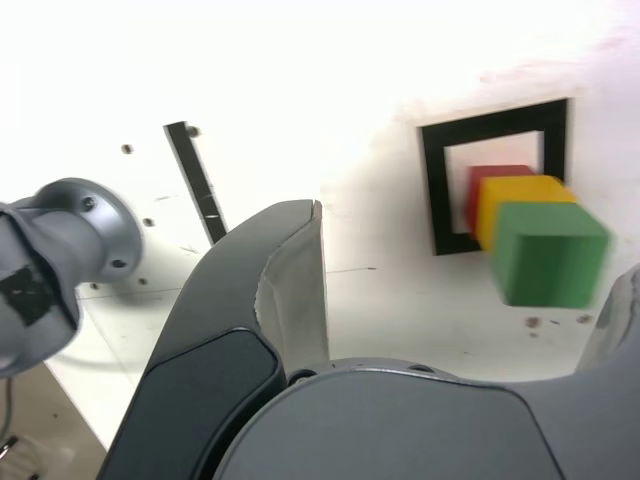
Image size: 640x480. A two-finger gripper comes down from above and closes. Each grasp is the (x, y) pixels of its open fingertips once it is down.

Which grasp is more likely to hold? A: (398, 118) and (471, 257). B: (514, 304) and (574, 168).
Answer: B

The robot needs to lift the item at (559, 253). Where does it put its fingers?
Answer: [[479, 284], [576, 179]]

